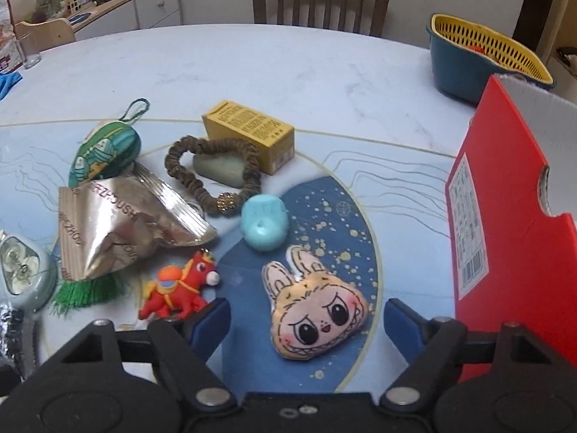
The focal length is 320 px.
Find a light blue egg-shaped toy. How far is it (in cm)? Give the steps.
Pixel: (264, 213)
Edge pixels: (241, 222), (288, 222)
Apparent size = 288 − 241 = 47 px
Real size ≈ 3.0 cm
Distance from the camera = focal length × real size ÷ apparent size = 320 × 3.0 ÷ 47 = 20.4 cm
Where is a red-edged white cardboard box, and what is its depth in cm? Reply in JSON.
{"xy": [521, 253], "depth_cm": 12.4}
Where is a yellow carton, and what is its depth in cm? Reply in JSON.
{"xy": [226, 120], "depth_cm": 24.1}
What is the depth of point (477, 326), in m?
0.152
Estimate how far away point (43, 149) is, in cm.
26.8
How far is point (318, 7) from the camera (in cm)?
92.8
